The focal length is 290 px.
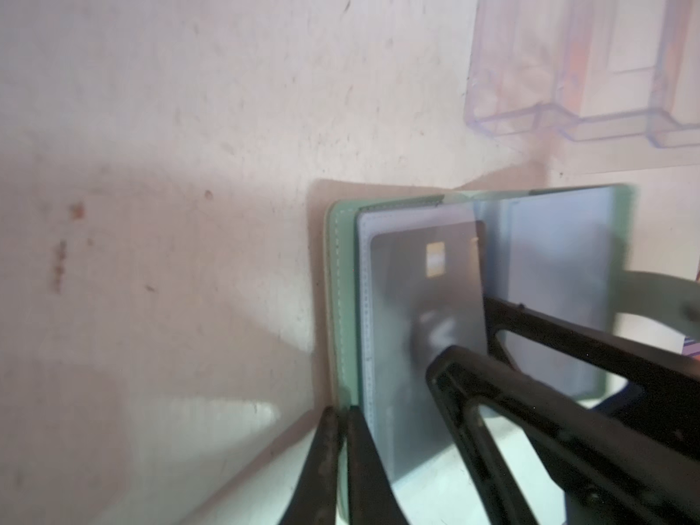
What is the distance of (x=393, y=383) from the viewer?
111 mm

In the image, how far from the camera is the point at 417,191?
11.1cm

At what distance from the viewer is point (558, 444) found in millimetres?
80

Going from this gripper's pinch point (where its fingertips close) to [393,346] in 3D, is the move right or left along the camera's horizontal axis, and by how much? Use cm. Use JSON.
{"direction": "right", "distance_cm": 1.9}

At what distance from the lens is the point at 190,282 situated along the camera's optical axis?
0.241ft

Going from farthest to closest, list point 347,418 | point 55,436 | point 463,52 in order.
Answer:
point 463,52, point 347,418, point 55,436

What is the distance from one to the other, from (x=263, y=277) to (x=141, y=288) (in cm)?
2.9

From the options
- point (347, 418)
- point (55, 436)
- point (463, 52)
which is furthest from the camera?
point (463, 52)

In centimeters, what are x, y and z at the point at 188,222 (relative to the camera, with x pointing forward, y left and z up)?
(7.1, 4.0, 0.9)

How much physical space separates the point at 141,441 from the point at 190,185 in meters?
0.061

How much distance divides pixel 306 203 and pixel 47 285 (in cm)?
6.1

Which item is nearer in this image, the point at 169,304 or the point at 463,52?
the point at 169,304

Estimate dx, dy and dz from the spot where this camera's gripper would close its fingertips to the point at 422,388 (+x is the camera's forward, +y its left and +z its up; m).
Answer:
(0.024, -0.032, 0.002)

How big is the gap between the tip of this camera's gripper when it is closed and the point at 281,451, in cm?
2.1

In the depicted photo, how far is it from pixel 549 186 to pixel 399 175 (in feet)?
0.345

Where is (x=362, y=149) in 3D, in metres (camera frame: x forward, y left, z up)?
(0.095, -0.004, 0.034)

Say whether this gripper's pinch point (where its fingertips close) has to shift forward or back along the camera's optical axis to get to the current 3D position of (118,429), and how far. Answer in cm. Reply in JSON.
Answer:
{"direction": "back", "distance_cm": 2.5}

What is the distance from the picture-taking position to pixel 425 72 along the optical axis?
105mm

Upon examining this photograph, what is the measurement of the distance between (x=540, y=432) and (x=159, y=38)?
132mm

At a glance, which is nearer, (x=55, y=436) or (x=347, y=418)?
(x=55, y=436)

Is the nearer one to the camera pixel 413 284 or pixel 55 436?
pixel 55 436

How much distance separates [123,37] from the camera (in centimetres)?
5.9

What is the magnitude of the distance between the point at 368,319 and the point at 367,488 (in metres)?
0.047

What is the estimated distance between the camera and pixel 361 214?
0.094 metres

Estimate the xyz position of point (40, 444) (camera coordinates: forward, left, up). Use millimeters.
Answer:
(62, 67, -37)

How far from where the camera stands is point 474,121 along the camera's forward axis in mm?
121

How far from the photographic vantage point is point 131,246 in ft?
0.215
